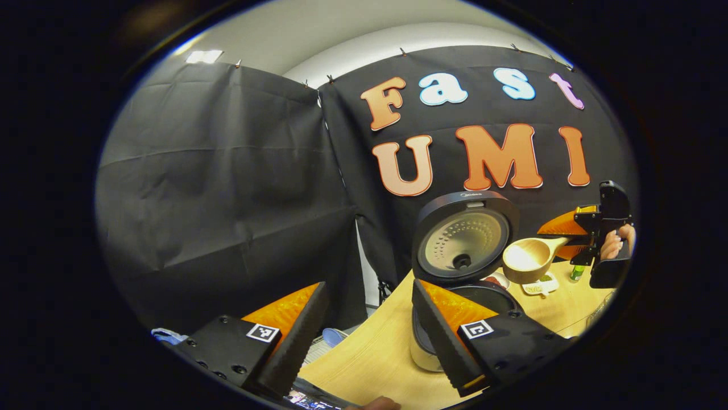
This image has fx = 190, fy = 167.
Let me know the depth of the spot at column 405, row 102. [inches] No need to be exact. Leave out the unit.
31

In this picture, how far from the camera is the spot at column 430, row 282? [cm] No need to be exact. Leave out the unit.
40

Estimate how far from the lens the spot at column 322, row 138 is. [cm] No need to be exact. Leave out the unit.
102

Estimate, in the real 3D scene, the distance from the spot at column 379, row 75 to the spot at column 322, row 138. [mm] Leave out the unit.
577

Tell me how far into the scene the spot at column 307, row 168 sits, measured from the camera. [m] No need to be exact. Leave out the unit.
0.87

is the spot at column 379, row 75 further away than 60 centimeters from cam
yes

